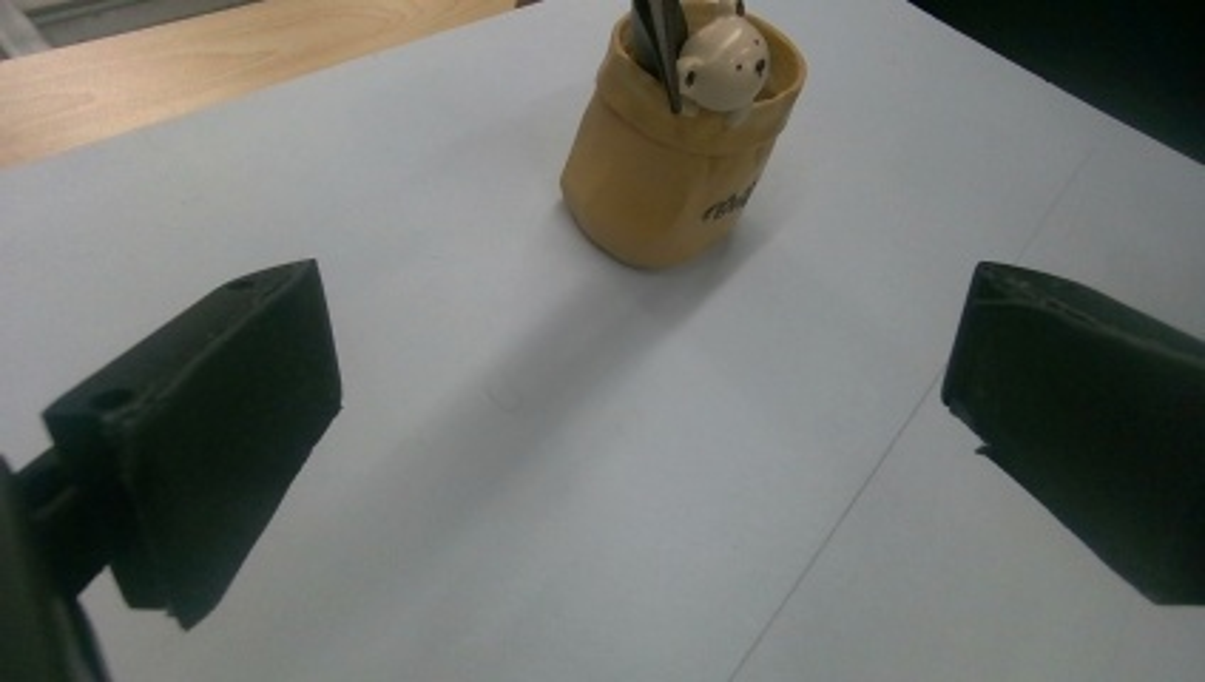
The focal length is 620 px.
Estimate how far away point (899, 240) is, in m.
0.306
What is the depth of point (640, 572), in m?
0.188
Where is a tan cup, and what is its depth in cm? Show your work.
Position in the image: (663, 169)
Edges: (590, 103), (764, 166)
Size in pixels = sqrt((764 - 590)**2 + (166 - 103)**2) = 185 px
Real size ~ 7.0 cm
Distance from the camera = focal length * real size / size in pixels = 620 * 7.0 / 185 = 23.5 cm
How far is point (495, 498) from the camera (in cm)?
19.1
